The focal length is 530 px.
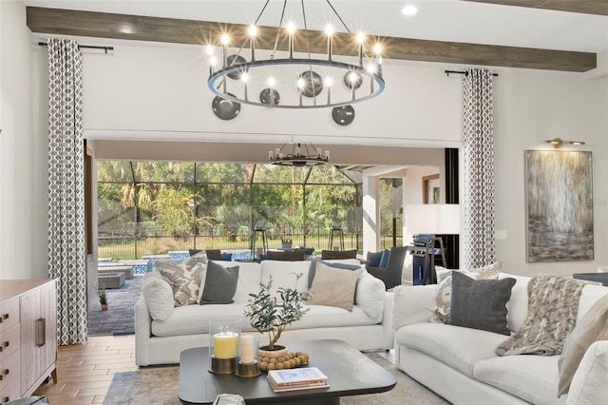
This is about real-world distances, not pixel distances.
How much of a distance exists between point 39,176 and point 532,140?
5.79 m

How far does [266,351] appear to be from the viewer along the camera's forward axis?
3.31 metres

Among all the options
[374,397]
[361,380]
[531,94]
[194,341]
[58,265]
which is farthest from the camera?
[531,94]

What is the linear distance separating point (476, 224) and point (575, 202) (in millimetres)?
1510

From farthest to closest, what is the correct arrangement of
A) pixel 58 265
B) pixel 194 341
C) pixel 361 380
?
pixel 58 265
pixel 194 341
pixel 361 380

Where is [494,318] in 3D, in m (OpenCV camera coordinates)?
(1.34, 0.82, 3.74)

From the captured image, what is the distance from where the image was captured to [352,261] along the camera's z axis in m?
5.55

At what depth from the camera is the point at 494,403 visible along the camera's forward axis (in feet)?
9.97

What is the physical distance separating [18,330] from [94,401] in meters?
0.76

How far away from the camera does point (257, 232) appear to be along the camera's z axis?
1141cm

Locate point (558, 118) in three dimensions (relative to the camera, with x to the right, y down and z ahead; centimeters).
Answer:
(329, -109, 689)

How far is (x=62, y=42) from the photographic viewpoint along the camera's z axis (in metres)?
5.43

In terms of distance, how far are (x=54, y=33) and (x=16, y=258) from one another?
225 cm

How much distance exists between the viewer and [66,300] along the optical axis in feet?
17.6

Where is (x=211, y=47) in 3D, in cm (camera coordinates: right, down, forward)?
(-58, -97, 331)

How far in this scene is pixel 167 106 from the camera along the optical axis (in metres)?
5.76

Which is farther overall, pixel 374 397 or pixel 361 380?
pixel 374 397

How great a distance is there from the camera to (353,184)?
13000 mm

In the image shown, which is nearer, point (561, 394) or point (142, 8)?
point (561, 394)

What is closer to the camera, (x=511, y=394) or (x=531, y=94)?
(x=511, y=394)

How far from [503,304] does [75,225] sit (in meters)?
4.12

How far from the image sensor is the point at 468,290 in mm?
3914

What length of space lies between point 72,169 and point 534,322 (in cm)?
448
